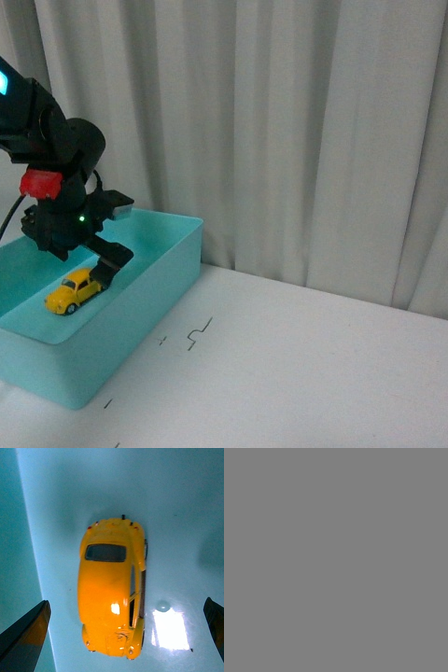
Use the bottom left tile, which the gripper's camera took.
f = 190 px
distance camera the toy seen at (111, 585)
10.3 cm
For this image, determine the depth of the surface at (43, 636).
9.1 cm
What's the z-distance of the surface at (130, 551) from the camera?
10.9 cm
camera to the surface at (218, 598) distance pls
13.1 cm
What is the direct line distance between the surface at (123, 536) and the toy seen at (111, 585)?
3.0 cm
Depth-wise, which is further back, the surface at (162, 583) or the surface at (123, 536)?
the surface at (162, 583)
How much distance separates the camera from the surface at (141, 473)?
12.7 cm
